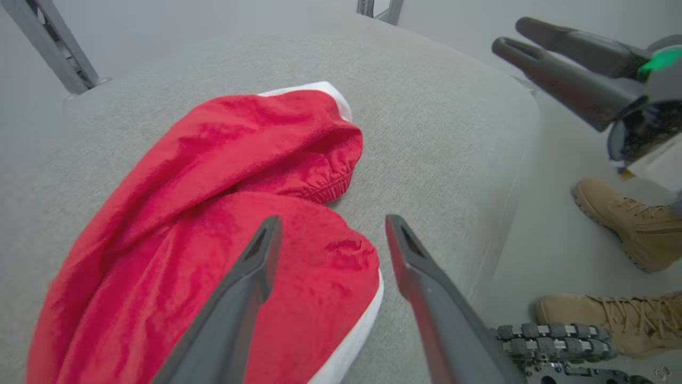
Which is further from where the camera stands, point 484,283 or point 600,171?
point 600,171

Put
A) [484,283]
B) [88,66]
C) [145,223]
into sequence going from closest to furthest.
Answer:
[145,223]
[484,283]
[88,66]

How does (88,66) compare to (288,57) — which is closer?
(288,57)

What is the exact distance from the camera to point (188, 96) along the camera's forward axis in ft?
0.835

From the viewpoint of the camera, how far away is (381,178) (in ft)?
0.764

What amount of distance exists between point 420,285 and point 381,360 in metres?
0.117

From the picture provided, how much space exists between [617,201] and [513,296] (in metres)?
0.374

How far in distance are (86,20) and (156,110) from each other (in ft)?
1.238

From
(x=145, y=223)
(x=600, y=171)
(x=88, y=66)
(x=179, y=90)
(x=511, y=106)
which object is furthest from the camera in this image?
(x=600, y=171)

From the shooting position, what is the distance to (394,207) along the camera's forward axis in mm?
217

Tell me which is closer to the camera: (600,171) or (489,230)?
(489,230)

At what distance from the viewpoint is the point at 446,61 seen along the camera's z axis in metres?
0.378

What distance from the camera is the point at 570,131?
0.826 m

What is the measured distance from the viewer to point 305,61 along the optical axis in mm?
336

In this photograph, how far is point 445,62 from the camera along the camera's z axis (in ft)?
1.238

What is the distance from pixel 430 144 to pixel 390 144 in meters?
0.044

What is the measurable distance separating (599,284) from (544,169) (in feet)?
1.010

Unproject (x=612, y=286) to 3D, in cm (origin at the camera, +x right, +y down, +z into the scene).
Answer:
(57.9, 21.6, 52.5)

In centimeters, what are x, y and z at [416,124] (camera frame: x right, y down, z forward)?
(8.2, -6.6, 28.2)

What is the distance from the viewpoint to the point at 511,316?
0.464 metres

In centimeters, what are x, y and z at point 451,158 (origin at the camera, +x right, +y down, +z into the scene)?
(11.1, -2.7, 26.2)

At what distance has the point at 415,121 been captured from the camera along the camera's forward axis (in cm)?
28.5

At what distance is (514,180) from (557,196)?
537 mm
